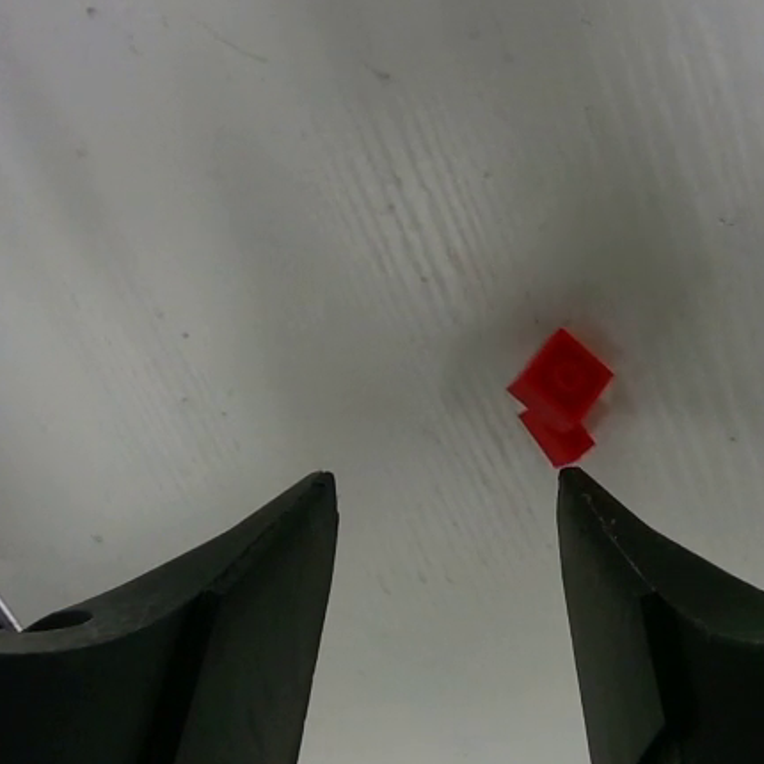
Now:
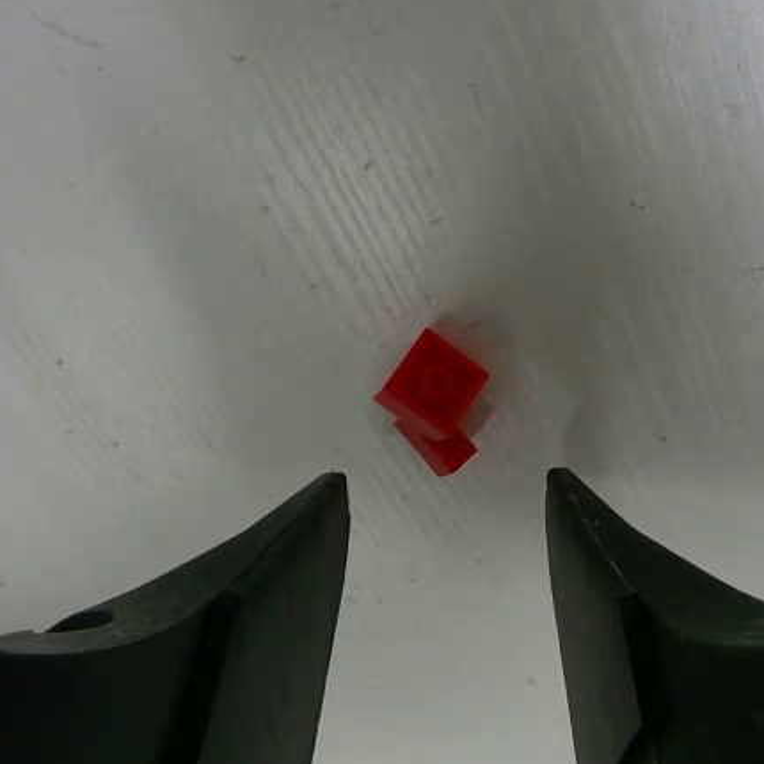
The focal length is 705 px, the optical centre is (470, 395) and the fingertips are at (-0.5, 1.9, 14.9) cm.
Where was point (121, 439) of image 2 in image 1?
[230, 409]
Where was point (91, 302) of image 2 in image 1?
[221, 282]
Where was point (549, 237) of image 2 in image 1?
[644, 246]
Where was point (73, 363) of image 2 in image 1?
[198, 336]
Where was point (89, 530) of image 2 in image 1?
[188, 494]
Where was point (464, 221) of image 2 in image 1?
[567, 226]
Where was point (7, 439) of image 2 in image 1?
[126, 404]
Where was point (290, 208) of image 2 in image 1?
[412, 208]
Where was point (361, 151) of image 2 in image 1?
[482, 162]
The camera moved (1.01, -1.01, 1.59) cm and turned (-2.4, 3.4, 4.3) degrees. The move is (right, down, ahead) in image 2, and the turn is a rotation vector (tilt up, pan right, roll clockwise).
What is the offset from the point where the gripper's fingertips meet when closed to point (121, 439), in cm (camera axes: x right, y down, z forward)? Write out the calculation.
In image 1: (230, 409)
Lens distortion: small
Without the rotation = (230, 409) rotated by (2.4, -3.4, -4.3) degrees = (183, 399)
Disparity in x = 183 - 121 = 62 px
Pixels from centre = 183 - 470 = -287 px
Depth = (focal length * move right - pixels from centre * move ahead) / disparity = (705 * 1.01 - (-287) * 1.59) / 62 = (712.05 - (-456.33)) / 62 = 1168.38 / 62 = 18.8 cm
Right of the camera = (x - centre x) * depth / focal length = (121 - 470) * 18.8 / 705 = -9.3 cm
Down from the camera = (y - centre y) * depth / focal length = (439 - 395) * 18.8 / 705 = 1.2 cm
Offset = (right, down, depth) - fingertips = (-9.3, 1.2, 18.8) - (-0.5, 1.9, 14.9) = (-8.8, -0.7, 3.9) cm
Between the fingers? no
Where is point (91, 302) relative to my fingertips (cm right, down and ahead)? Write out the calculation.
In image 1: (221, 282)
Lens distortion: small
Without the rotation = (221, 282) rotated by (2.4, -3.4, -4.3) degrees = (162, 270)
Disparity in x = 162 - 91 = 71 px
Pixels from centre = 162 - 470 = -308 px
Depth = (focal length * move right - pixels from centre * move ahead) / disparity = (705 * 1.01 - (-308) * 1.59) / 71 = (712.05 - (-489.72)) / 71 = 1201.77 / 71 = 16.9 cm
Right of the camera = (x - centre x) * depth / focal length = (91 - 470) * 16.9 / 705 = -9.1 cm
Down from the camera = (y - centre y) * depth / focal length = (302 - 395) * 16.9 / 705 = -2.2 cm
Offset = (right, down, depth) - fingertips = (-9.1, -2.2, 16.9) - (-0.5, 1.9, 14.9) = (-8.6, -4.1, 2.0) cm
Between the fingers? no
